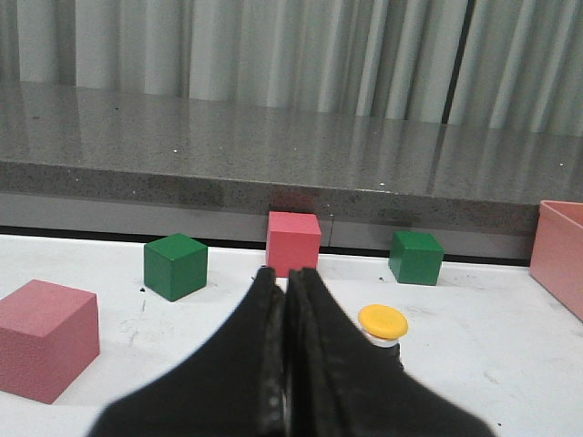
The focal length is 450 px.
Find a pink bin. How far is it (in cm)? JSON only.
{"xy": [557, 252], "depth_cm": 54.6}
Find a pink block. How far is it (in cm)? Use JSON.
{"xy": [49, 331], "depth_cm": 31.2}
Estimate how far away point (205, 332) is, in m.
0.419
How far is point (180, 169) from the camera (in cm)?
57.4
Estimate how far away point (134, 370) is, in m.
0.363
